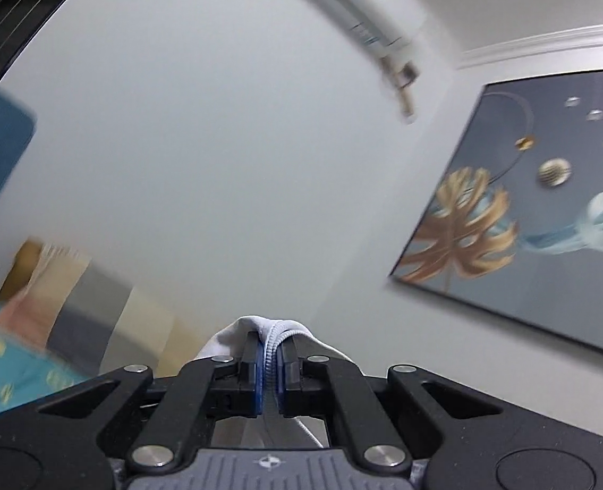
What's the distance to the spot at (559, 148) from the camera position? 1108 mm
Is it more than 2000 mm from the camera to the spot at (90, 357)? No
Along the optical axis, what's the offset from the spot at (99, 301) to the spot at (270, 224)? 460 mm
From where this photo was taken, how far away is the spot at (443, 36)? 1820 mm
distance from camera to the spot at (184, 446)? 63 mm
